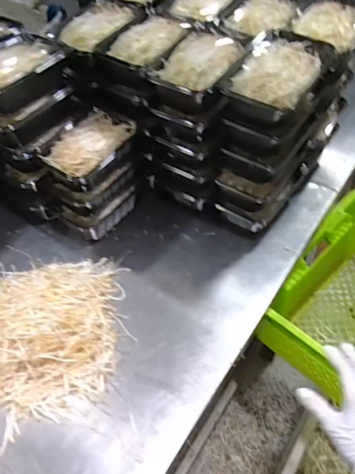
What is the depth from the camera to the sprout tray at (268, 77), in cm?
65.4
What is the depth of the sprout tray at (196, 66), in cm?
68.3
